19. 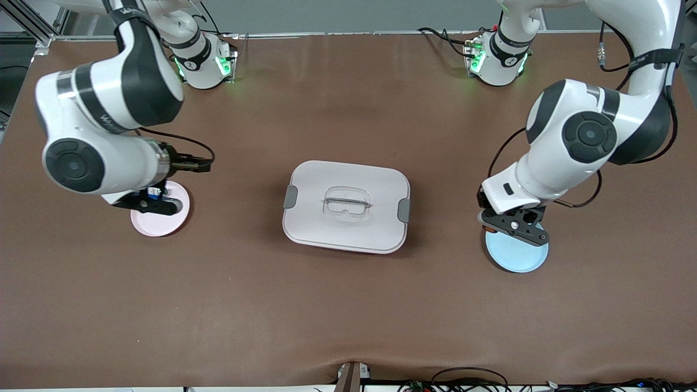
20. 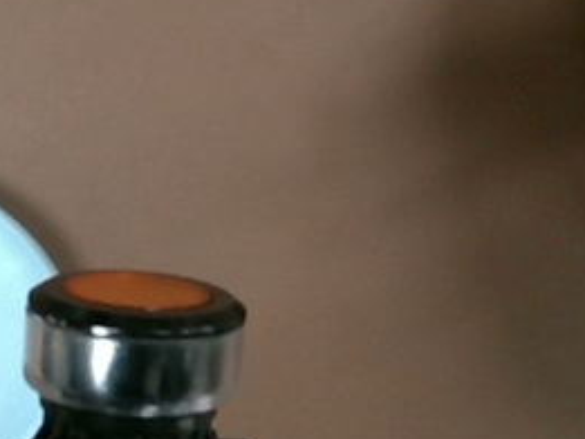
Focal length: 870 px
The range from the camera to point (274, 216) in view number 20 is 42 cm.
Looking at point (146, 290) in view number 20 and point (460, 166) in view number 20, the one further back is point (460, 166) in view number 20.
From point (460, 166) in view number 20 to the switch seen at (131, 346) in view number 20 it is 32 cm.
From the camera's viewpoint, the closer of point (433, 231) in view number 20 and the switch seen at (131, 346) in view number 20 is the switch seen at (131, 346) in view number 20.
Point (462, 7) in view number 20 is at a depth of 41 cm.
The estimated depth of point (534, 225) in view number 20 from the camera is 44 cm.
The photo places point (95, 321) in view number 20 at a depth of 13 cm.
